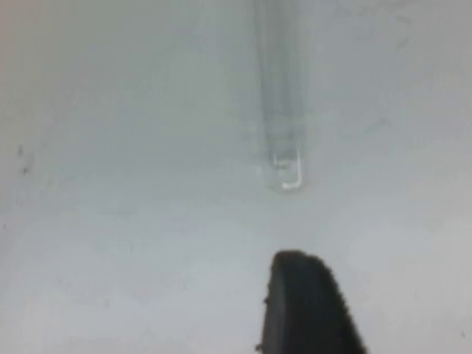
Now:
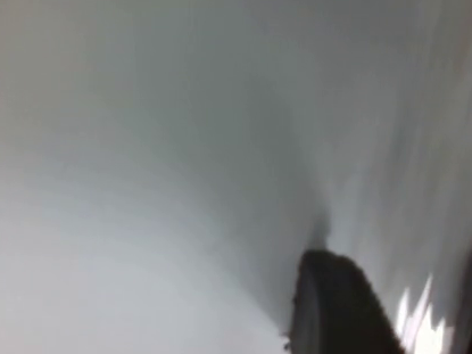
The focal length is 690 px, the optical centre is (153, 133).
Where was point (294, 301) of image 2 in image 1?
on the gripper
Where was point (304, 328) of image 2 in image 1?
on the gripper
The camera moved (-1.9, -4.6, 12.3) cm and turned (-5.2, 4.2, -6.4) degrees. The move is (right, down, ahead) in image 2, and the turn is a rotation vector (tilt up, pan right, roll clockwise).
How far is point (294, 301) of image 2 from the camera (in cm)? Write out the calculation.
Same point in image 1: it moves with the camera, so can't triangulate
Depth ≈ 11.8 cm
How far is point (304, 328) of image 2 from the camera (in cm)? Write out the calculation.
Same point in image 1: it moves with the camera, so can't triangulate
Depth ≈ 10.7 cm
